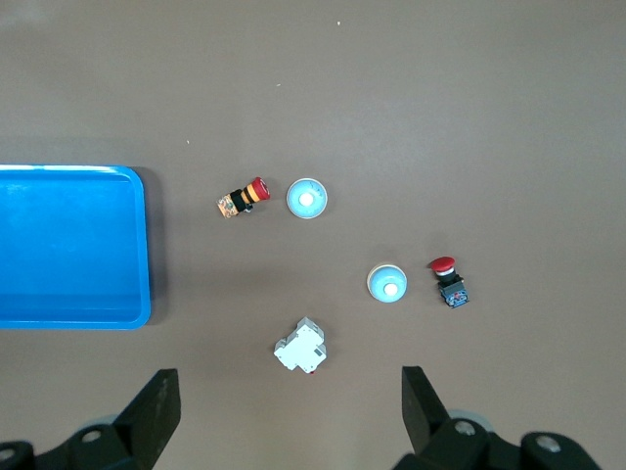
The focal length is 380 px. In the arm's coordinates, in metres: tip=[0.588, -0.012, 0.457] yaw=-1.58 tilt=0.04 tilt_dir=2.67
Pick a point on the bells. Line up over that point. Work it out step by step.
Bells: at (306, 199)
Spot straight below the gripper: (310, 230)
Error right in the picture ~ -0.004 m
Error up in the picture ~ 0.053 m
Picture right, in the arm's axes = (cos(yaw), sin(yaw)) = (cos(-1.58), sin(-1.58)) = (-0.009, -1.000)
Picture up, in the arm's axes = (-sin(yaw), cos(yaw)) = (1.000, -0.009)
Move = error right * picture right + error up * picture up = -0.004 * (-0.009, -1.000) + 0.053 * (1.000, -0.009) = (0.053, 0.004) m
New position = tip + move = (0.588, -0.012) + (0.053, 0.004) = (0.641, -0.008) m
Distance to move = sqrt(0.053**2 + 0.004**2) = 0.053 m
Already lined up (within 0.02 m)? 0.053 >= 0.02, so no
